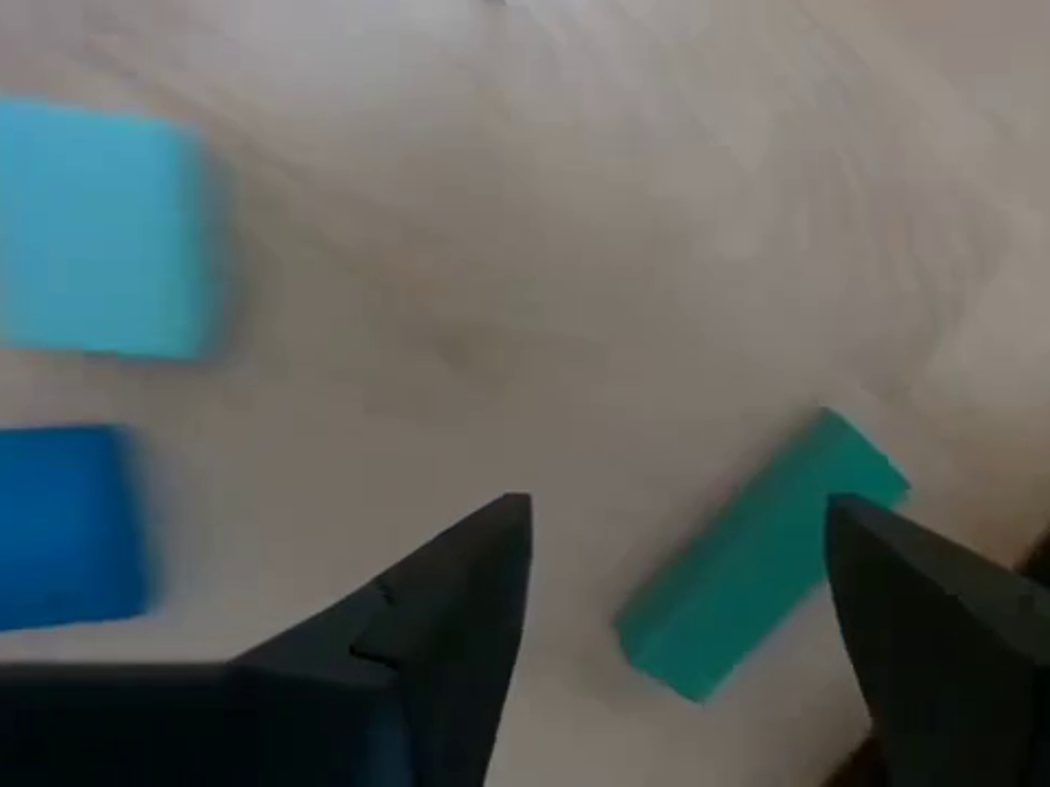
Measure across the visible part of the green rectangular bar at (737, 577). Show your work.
Real span ≈ 7.6 cm
Endpoints: (643, 673), (871, 442)
Span in pixels = √((871 − 643)² + (673 − 442)²) = 325 px
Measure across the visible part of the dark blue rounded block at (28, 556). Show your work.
Real span ≈ 3.6 cm
Endpoints: (21, 430), (32, 628)
Span in pixels = √((32 − 21)² + (628 − 430)²) = 198 px
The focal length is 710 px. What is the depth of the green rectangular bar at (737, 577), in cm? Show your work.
Depth = focal length × real span ÷ span in pixels = 710 × 7.6 ÷ 325 = 16.6 cm
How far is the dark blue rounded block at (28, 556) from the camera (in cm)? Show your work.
Depth = focal length × real span ÷ span in pixels = 710 × 3.6 ÷ 198 = 12.9 cm
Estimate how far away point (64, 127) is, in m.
0.103
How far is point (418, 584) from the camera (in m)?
0.073
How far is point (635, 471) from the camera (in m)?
0.161
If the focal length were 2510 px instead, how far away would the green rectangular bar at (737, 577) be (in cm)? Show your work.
Depth = focal length × real span ÷ span in pixels = 2510 × 7.6 ÷ 325 = 58.7 cm
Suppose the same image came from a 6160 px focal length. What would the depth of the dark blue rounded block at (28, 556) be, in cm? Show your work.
Depth = focal length × real span ÷ span in pixels = 6160 × 3.6 ÷ 198 = 112.0 cm
